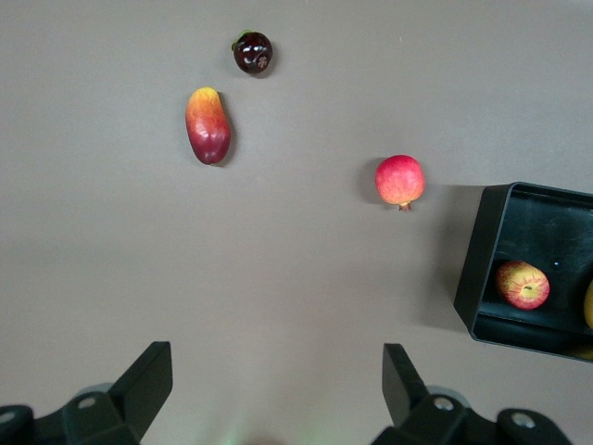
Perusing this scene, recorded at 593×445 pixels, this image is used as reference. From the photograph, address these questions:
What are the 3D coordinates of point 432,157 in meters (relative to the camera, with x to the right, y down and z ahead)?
(0.222, -0.116, 0.598)

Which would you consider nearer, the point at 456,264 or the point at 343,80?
the point at 343,80

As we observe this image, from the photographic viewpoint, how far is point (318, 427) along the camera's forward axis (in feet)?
2.284

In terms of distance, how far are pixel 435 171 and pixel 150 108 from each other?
50.0 centimetres

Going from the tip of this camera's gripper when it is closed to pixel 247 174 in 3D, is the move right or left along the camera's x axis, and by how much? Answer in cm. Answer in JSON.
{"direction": "left", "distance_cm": 7.9}

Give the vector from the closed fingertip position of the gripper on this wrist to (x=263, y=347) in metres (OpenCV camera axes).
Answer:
(-0.057, 0.165, 0.512)

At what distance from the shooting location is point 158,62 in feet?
1.983

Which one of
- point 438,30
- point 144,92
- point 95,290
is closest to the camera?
point 438,30

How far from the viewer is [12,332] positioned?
0.709 m

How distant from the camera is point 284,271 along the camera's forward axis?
64.8 centimetres

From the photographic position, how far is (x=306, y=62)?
0.588m

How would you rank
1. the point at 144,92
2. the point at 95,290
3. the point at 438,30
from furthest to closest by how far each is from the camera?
the point at 95,290
the point at 144,92
the point at 438,30

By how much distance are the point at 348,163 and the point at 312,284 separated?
0.222 meters

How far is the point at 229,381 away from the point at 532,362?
22.21 inches

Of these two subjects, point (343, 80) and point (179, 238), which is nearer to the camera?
point (343, 80)

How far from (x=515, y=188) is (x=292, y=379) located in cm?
51.5

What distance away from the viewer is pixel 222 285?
0.662m

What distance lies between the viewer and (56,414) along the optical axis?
0.345ft

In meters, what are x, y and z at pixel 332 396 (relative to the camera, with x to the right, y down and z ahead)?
(0.062, 0.324, 0.683)

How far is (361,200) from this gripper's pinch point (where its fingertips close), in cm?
48.0

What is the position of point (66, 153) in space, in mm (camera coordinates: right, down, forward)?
(-420, -132, 641)

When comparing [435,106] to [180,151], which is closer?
[435,106]

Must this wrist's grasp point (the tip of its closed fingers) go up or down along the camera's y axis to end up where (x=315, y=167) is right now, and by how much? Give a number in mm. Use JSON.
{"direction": "up", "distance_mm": 163}

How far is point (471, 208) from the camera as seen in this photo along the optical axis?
1.997 feet

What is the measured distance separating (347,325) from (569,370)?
408 millimetres

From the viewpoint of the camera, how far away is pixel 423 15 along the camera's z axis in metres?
0.565

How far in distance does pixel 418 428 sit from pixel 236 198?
569mm
